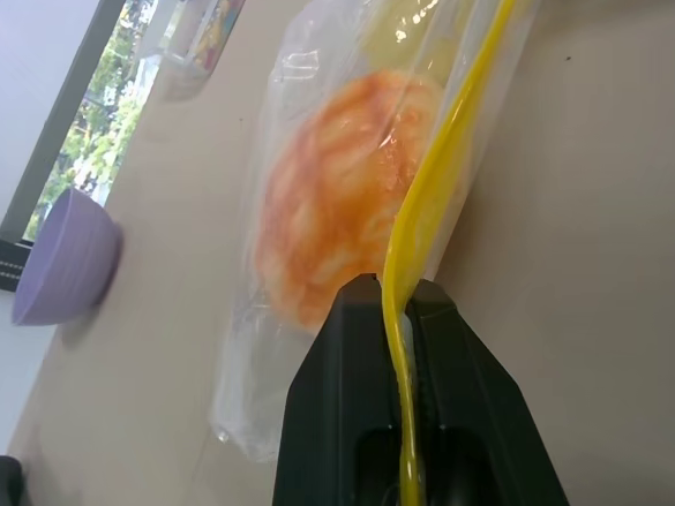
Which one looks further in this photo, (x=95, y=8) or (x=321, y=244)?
(x=95, y=8)

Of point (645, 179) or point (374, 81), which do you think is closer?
point (645, 179)

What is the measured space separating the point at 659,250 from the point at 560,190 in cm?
2.6

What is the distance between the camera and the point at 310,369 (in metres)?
0.067

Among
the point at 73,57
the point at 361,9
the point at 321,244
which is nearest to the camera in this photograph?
the point at 321,244

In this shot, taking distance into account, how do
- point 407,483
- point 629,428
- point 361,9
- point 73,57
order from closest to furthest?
point 407,483 → point 629,428 → point 361,9 → point 73,57

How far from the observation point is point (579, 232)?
105mm

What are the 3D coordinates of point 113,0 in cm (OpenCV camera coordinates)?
(-29.2, -33.0, 58.9)

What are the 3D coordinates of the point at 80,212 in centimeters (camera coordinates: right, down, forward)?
(-19.5, -3.0, 34.3)

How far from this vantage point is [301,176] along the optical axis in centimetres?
14.3

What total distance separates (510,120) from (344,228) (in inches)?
2.15

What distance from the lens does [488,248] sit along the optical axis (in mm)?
117

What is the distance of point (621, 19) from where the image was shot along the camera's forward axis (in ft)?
0.374

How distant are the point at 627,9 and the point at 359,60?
8.3 centimetres

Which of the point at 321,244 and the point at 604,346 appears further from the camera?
the point at 321,244

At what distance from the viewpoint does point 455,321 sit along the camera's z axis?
0.243 feet

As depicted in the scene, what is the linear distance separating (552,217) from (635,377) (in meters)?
0.041

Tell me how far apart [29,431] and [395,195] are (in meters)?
0.479

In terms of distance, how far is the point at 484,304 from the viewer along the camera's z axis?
0.114 metres

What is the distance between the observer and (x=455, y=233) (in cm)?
12.3

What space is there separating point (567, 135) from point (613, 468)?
7.7cm

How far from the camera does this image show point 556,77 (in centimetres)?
12.0

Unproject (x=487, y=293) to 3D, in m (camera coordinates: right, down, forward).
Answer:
(0.038, 0.010, 0.114)
